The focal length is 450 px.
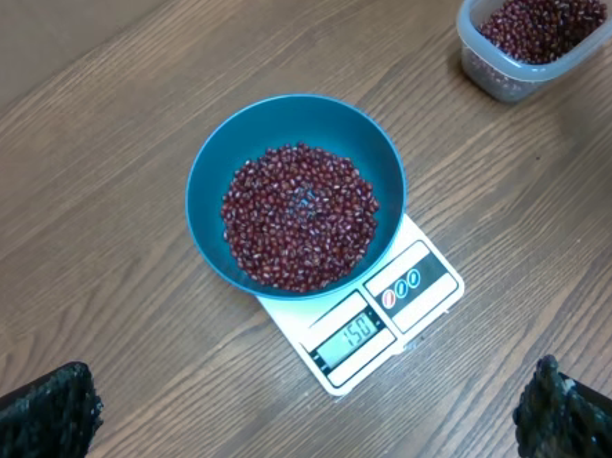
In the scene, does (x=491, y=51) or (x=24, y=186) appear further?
(x=24, y=186)

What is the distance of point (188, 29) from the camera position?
20.97 inches

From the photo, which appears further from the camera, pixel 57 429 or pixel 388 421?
pixel 388 421

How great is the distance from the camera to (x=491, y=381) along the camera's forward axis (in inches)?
14.93

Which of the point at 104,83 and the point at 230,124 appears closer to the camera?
the point at 230,124

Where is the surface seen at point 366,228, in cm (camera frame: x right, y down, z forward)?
(5.2, -0.1, 37.9)

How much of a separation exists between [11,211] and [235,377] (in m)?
0.298

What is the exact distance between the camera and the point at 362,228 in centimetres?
37.9

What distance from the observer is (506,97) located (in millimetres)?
446

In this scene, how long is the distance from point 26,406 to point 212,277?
36.0 cm

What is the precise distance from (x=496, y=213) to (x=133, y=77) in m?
0.422

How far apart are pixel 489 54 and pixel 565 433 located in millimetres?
396

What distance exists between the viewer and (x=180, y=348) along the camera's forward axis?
0.412m

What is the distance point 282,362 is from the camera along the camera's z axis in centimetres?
40.0

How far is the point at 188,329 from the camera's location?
417 mm

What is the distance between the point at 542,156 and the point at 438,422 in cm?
27.5

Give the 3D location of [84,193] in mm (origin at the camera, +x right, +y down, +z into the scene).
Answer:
(-231, -37, 473)

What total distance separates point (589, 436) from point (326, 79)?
0.465m

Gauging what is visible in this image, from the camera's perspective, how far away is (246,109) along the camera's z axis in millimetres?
365

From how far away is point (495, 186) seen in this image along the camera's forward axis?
0.435m

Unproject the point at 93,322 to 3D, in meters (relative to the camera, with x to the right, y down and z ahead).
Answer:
(-0.201, 0.088, 0.427)

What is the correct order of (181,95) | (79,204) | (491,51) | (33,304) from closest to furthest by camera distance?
(491,51) < (33,304) < (79,204) < (181,95)

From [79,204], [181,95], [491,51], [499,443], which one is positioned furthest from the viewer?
[181,95]
